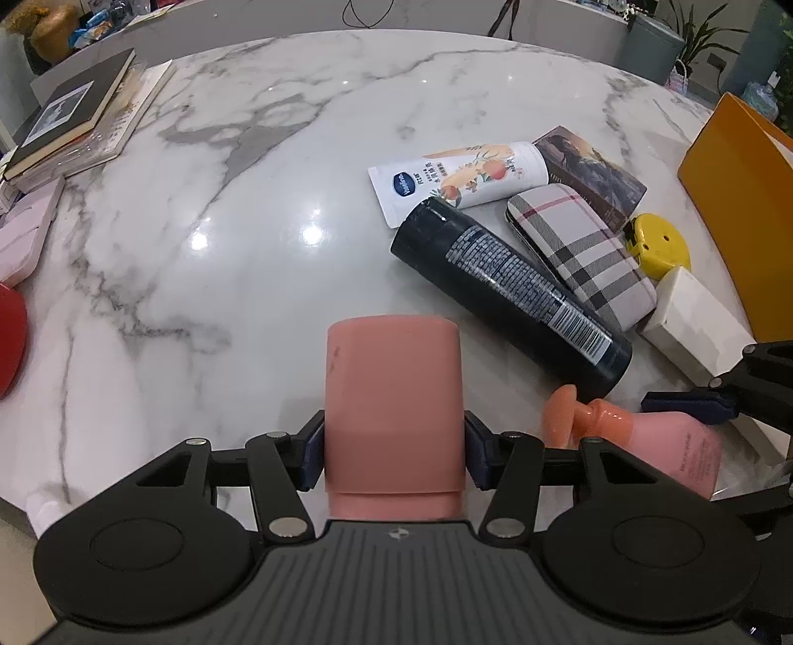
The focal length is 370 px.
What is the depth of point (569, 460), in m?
0.090
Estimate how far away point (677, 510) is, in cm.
5.1
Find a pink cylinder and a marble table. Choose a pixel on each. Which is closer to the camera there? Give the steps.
Pink cylinder: at (394, 397), depth ≈ 11.7 cm
Marble table: at (248, 199), depth ≈ 22.9 cm
Comparison: 11.7 < 22.9
Closer: pink cylinder
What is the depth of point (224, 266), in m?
0.205
